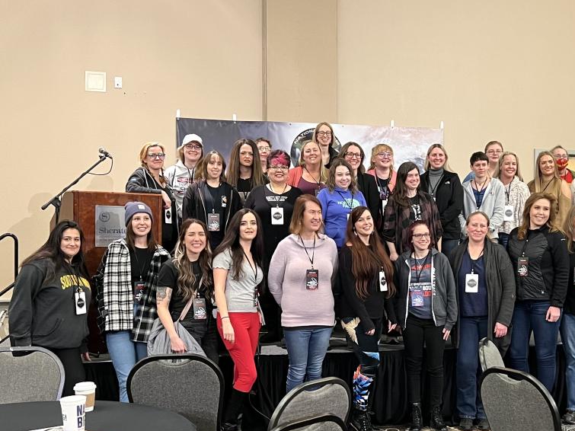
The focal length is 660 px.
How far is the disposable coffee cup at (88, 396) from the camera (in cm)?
238.9
